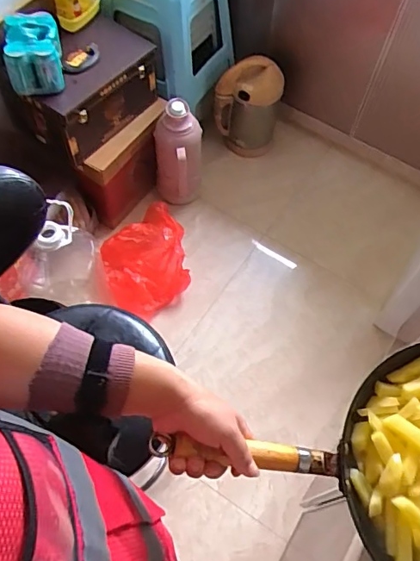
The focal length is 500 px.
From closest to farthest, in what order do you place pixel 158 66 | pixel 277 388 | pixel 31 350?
1. pixel 31 350
2. pixel 277 388
3. pixel 158 66

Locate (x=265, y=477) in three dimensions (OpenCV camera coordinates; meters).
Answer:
(0.151, 0.535, 1.352)

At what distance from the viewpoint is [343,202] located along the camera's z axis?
5.731 feet

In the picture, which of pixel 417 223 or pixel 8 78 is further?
pixel 417 223

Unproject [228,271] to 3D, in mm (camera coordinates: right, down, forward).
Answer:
(60, -30, 1595)

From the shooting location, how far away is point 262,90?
1.613 m

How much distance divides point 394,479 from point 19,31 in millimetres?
1260

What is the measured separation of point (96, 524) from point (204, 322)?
3.684 feet

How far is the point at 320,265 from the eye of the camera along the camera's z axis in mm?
1653

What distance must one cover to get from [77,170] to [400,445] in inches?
45.81

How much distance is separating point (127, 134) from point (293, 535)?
116.5cm

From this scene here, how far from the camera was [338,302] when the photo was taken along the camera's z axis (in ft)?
5.195

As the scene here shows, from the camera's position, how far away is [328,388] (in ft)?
4.597

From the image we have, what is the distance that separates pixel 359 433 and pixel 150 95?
3.803 ft

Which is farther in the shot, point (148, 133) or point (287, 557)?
point (148, 133)

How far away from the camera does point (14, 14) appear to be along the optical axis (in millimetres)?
1259

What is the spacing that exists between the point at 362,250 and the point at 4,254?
1226mm

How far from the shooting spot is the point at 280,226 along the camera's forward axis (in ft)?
5.566

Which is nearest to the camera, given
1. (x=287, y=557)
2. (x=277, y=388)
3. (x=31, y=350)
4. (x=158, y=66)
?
(x=31, y=350)

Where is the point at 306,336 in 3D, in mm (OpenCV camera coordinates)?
(295, 170, 1513)

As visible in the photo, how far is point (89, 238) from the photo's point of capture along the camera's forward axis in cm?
131.4

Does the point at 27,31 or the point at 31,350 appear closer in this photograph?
the point at 31,350

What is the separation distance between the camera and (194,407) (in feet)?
1.611
